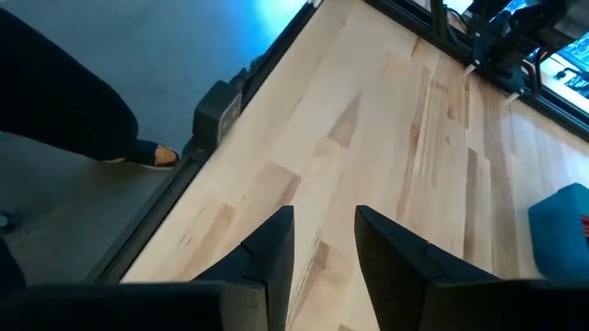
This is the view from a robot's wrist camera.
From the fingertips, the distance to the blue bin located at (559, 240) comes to 42.4 cm.
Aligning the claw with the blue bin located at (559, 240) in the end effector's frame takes 31.9 cm to the right and 16.6 cm down.
